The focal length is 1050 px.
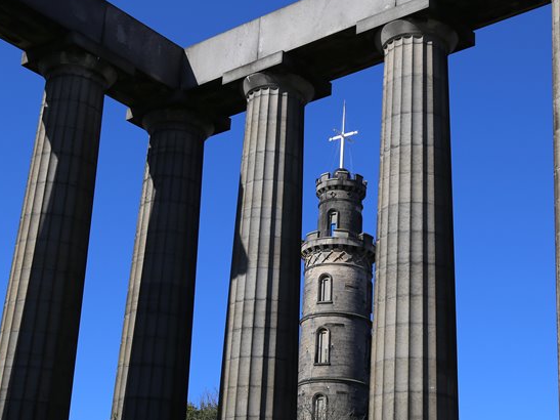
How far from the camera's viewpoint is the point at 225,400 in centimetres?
3304

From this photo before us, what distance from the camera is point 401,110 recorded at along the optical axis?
3269 centimetres

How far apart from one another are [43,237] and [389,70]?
1251cm

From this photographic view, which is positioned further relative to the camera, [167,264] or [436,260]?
[167,264]

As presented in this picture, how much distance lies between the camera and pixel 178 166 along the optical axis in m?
39.3

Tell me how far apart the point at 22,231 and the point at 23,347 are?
4.25 meters

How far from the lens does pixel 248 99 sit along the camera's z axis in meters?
37.7

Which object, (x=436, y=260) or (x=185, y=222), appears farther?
(x=185, y=222)

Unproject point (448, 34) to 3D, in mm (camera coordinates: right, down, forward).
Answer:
(5533, -5749, 34393)

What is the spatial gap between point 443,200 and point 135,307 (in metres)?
12.4

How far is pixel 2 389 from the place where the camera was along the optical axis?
1283 inches

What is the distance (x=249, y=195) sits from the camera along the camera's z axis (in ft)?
117

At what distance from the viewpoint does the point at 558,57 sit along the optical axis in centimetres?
3014

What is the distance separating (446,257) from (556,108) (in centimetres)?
533

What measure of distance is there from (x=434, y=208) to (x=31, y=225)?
525 inches

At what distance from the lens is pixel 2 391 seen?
107 feet

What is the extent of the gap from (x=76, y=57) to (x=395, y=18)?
11.3 m

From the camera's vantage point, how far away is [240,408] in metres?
32.5

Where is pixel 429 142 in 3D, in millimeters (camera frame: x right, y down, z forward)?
(4567, -2048, 32077)

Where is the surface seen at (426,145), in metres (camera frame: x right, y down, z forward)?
(4.47, -1.95, 32.05)

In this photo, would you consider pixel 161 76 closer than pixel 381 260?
No
